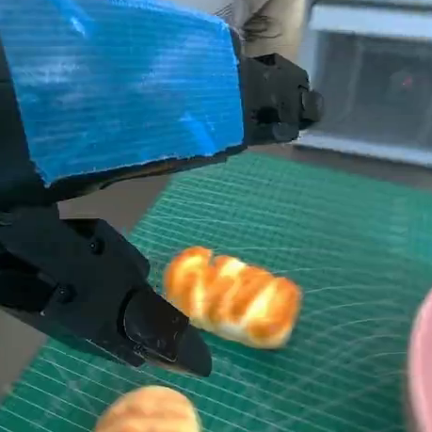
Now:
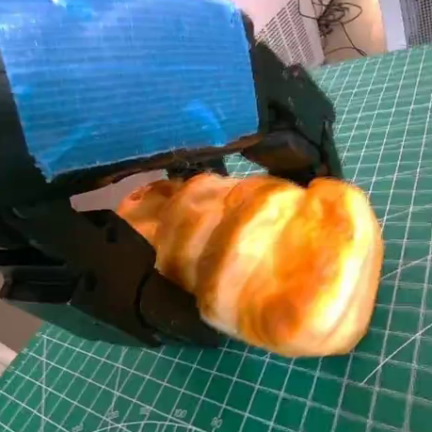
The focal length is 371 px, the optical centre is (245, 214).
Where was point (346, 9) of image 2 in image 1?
[270, 25]
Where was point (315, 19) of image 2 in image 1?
[243, 25]
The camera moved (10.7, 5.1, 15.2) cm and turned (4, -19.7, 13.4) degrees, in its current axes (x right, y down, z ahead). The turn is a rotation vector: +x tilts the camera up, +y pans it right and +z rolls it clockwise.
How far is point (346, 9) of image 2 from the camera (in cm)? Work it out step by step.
In image 1: (270, 25)
Lens distortion: small
With the camera's turn undone = (270, 25) rotated by (-4, 19.7, -13.4) degrees = (357, 30)
Parallax in y = 30 - 9 = 21 px
Pixels from centre = 30 - 214 = -184 px
Depth = (focal length · move down - pixels from centre · move ahead) / parallax = (371 · 5.1 - (-184) · 15.2) / 21 = (1892.1 - (-2796.8)) / 21 = 4688.9 / 21 = 223.3 cm
